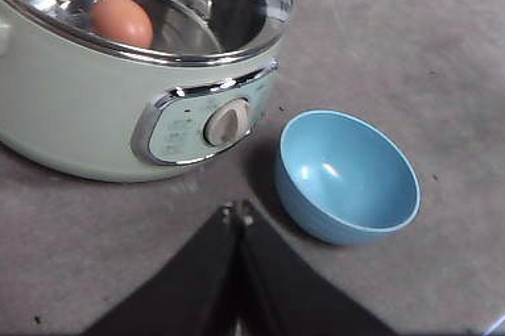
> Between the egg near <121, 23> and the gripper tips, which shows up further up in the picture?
the egg near <121, 23>
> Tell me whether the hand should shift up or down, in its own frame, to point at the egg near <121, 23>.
down
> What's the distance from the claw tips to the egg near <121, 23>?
0.346 m
